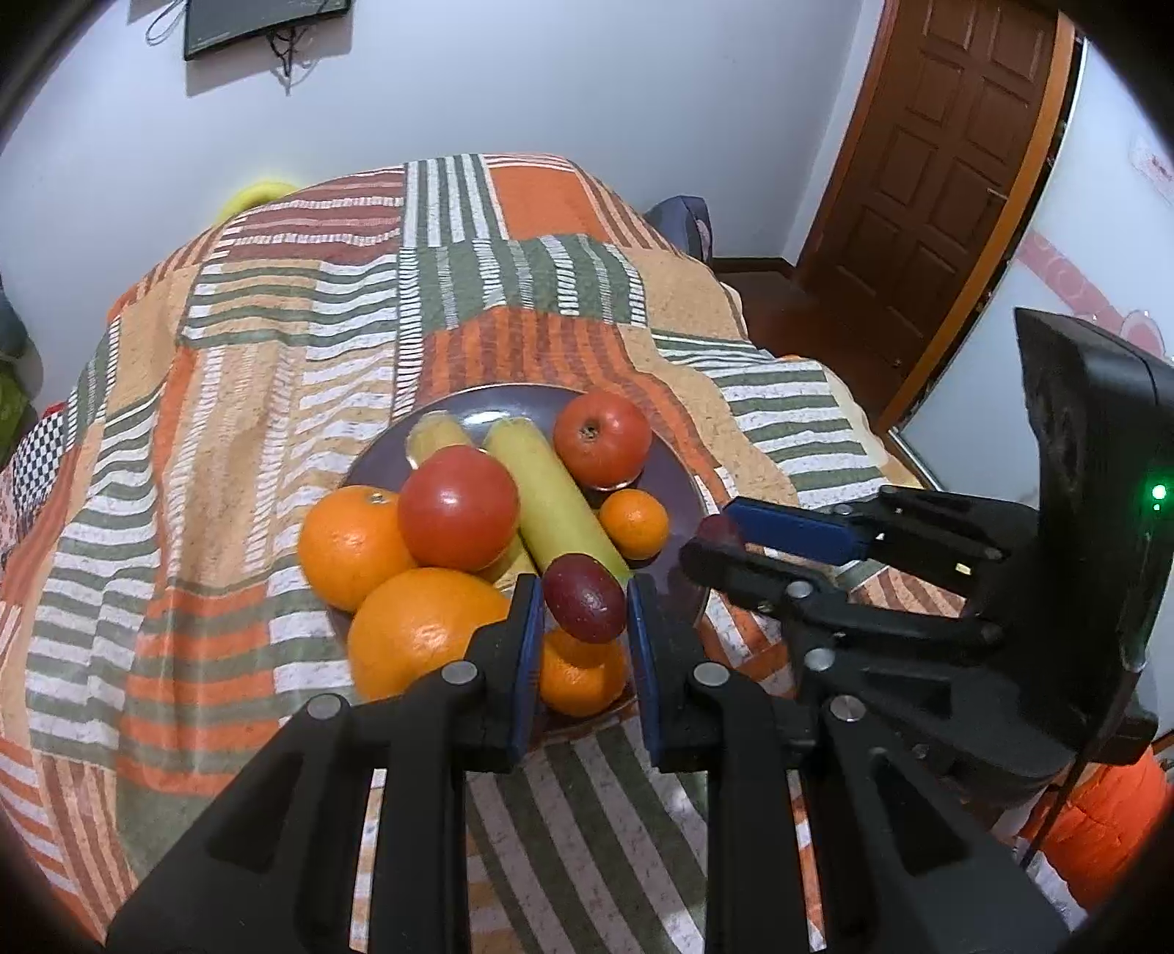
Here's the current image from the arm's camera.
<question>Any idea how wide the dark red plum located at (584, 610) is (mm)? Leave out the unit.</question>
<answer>19</answer>
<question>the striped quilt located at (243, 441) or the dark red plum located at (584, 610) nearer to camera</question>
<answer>dark red plum</answer>
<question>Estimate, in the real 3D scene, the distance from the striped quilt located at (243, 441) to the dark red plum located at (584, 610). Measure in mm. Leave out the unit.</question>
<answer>251</answer>
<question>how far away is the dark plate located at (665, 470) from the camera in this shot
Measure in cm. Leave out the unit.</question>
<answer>23.8</answer>
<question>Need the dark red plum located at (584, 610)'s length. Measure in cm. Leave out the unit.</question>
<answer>2.7</answer>
